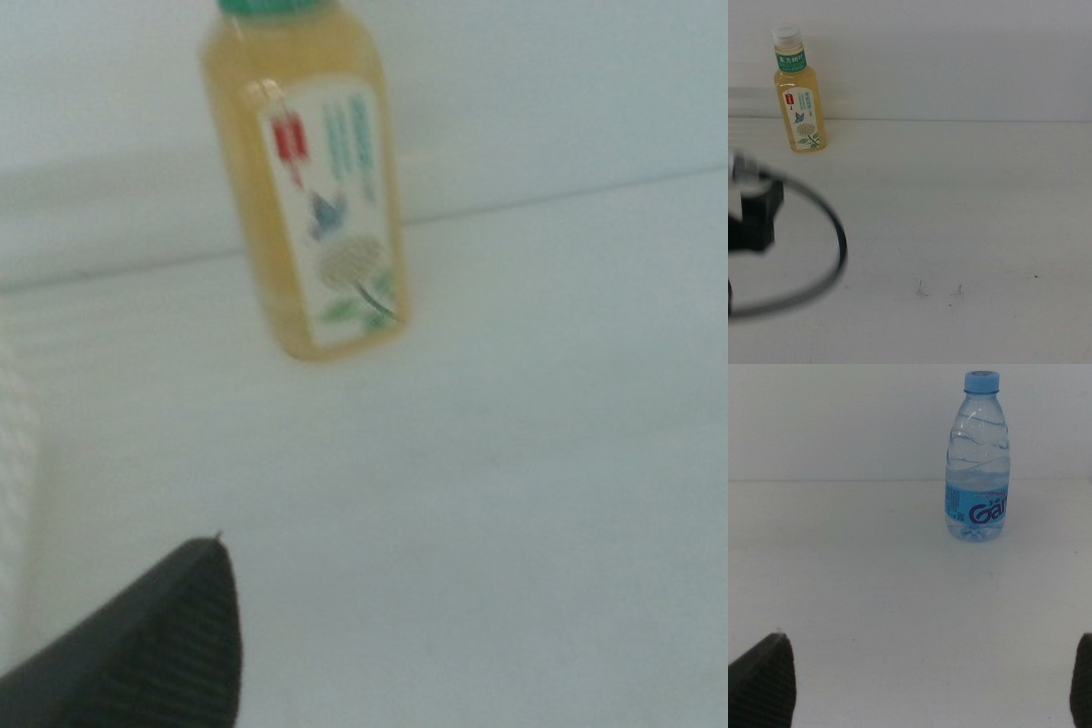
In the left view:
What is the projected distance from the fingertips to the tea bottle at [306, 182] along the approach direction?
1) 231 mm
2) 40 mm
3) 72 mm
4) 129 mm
1)
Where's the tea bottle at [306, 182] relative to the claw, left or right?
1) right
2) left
2)
